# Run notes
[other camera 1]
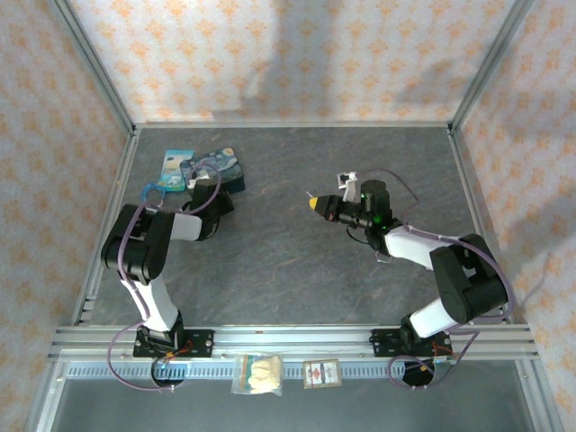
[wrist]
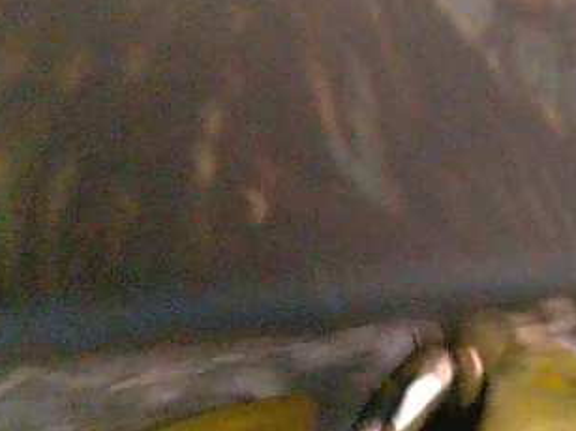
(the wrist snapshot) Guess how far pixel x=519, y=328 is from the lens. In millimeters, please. 118
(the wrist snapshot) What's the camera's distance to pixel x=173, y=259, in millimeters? 105
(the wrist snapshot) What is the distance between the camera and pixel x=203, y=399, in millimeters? 103
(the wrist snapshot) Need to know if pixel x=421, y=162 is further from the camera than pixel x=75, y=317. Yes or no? yes
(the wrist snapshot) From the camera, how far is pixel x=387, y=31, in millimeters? 123
